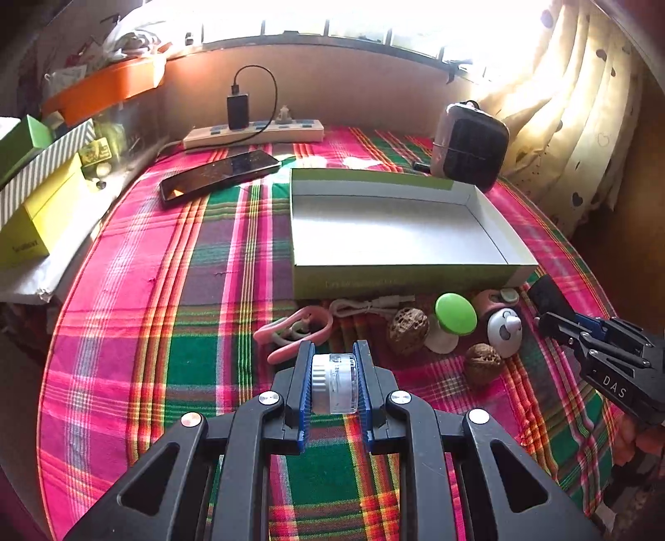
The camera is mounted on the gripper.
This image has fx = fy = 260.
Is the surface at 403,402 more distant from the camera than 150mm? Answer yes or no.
no
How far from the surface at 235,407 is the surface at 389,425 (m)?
0.10
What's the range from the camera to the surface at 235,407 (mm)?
132
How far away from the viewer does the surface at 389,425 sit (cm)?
7
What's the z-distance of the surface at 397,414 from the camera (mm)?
70
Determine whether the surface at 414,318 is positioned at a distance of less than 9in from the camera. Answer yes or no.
yes
